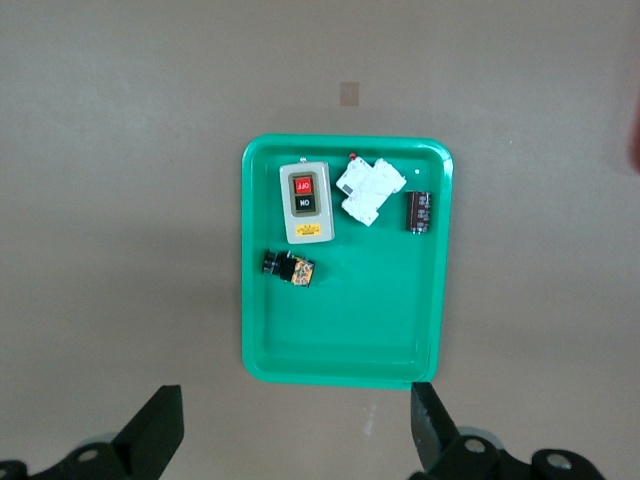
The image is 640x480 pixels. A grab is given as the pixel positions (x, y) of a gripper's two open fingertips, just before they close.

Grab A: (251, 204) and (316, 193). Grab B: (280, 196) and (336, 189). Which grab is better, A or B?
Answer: B

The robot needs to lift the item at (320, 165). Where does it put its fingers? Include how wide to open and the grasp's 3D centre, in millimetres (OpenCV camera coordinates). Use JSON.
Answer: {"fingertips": [[279, 205], [340, 199]], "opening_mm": 78, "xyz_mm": [-17, -53, 492]}

